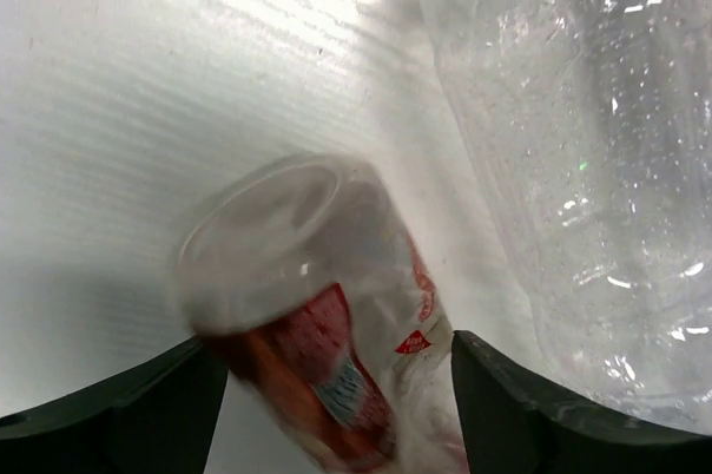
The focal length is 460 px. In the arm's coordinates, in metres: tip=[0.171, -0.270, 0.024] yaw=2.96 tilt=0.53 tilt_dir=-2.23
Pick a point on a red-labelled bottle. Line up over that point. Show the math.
Red-labelled bottle: pixel (322, 296)
Where the gripper would land: (337, 339)
Offset right in the picture ≈ -0.007 m
Offset up in the picture ≈ 0.024 m
Picture right, in the arm's axes = (cos(yaw), sin(yaw)) = (cos(2.96), sin(2.96)) = (-0.984, 0.181)
Picture up, in the arm's axes = (-sin(yaw), cos(yaw)) = (-0.181, -0.984)
Move = offset right × picture right + offset up × picture up = -0.007 × (-0.984, 0.181) + 0.024 × (-0.181, -0.984) = (0.003, -0.025) m
New position = tip + move = (0.171, -0.270) + (0.003, -0.025) = (0.174, -0.295) m
Length of the move = √(0.003² + (-0.025)²) = 0.025 m
Lined up already (within 0.02 m)? 0.025 ≥ 0.02, so no
